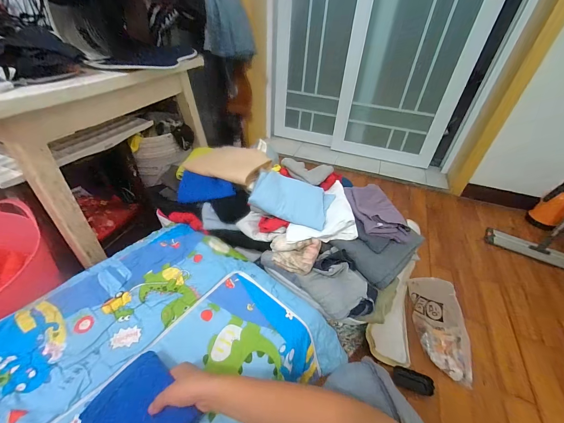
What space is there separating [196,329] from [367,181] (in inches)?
52.84

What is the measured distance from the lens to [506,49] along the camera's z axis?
1.250 m

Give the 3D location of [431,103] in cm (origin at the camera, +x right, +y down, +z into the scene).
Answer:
(87.5, -62.9, 148.3)

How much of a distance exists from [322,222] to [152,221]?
73.1 centimetres

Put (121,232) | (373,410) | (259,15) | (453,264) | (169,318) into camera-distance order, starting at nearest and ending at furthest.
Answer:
1. (373,410)
2. (169,318)
3. (121,232)
4. (453,264)
5. (259,15)

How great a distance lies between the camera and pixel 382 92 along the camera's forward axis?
5.112ft

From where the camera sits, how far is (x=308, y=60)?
1.615 metres

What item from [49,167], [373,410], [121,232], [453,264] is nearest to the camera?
[373,410]

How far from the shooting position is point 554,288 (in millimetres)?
1073

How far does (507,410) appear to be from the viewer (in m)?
0.691

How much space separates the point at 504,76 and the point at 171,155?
152.7 centimetres

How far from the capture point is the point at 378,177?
1.603 metres

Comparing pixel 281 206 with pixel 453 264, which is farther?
pixel 453 264

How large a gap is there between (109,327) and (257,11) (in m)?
1.719

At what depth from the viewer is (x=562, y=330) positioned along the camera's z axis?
0.867m

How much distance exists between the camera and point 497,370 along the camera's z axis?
80.4 centimetres

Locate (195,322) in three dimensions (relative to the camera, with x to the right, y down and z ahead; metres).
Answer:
(-0.184, 0.237, 0.539)

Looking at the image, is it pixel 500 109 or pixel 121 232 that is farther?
pixel 500 109

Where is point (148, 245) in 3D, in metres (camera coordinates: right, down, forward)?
(-0.363, 0.093, 0.689)

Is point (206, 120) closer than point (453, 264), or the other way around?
point (453, 264)

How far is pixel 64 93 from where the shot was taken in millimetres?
552

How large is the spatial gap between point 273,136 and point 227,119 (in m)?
0.440

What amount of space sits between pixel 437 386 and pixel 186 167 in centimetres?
101.3
